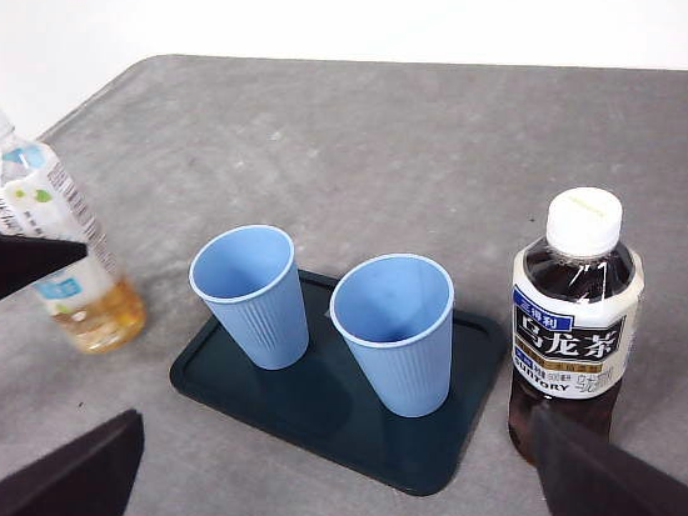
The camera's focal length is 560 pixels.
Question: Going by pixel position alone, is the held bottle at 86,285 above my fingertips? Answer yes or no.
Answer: yes

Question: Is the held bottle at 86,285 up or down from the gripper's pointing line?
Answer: down

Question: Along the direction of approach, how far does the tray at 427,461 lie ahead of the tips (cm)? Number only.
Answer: 22.5

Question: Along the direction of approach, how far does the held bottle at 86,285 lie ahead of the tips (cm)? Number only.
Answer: 33.5

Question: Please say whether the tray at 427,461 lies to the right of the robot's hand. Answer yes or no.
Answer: yes

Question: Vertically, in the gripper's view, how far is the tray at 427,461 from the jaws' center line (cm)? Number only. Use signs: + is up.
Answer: -18.6

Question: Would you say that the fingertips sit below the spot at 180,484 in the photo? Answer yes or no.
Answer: no

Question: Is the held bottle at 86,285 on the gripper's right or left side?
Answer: left

